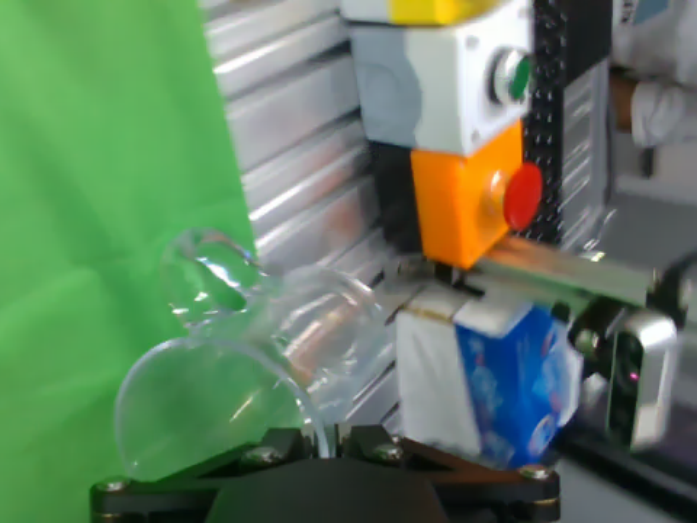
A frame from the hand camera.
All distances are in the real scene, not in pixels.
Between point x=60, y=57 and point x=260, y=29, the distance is 105 mm.
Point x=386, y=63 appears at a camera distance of 358 mm.
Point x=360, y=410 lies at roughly 476 mm from the camera.
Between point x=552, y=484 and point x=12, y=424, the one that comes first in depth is point x=552, y=484.
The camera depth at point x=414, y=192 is 438 mm.
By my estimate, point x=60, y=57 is 248 mm from the camera.
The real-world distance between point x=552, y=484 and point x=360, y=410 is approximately 360 mm.
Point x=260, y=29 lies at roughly 320 mm from the camera.
